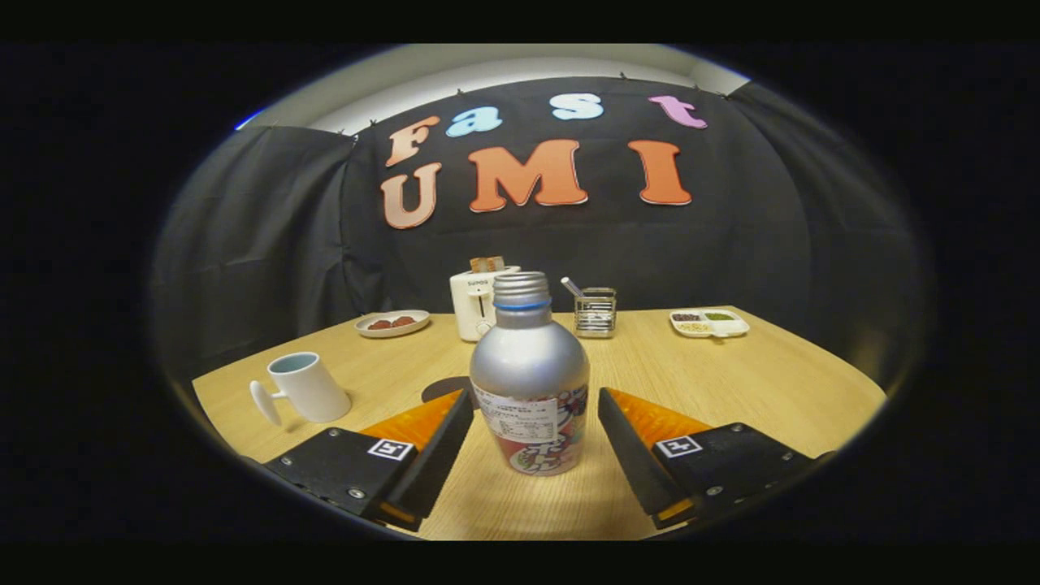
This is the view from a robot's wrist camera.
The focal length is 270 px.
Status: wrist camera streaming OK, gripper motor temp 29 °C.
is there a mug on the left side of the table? Yes, there is.
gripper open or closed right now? The gripper is open.
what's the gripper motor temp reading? The gripper motor temp is 29 °C.
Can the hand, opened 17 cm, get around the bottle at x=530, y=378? yes
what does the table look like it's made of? The table looks like it's made of light wood.
